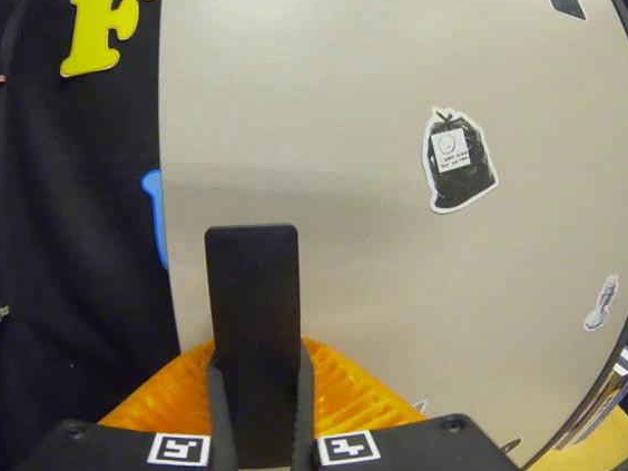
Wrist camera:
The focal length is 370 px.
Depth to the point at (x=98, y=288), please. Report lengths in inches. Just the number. 27.0
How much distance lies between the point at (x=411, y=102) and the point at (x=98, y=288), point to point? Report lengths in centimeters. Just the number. 77.8
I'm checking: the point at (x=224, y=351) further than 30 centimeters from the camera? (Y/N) N.
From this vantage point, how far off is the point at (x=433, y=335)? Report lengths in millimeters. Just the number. 169
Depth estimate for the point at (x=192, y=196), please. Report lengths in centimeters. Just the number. 14.1
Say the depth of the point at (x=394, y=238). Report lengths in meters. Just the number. 0.158
